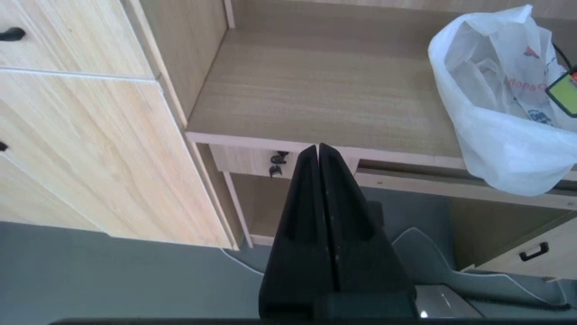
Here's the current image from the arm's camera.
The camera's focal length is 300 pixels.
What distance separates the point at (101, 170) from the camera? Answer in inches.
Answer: about 25.1 inches
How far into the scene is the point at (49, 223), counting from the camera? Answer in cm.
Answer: about 97.1 centimeters
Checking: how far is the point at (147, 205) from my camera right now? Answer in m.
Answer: about 0.772 meters
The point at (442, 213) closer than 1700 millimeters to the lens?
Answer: yes
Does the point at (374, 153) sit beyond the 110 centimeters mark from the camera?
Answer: no
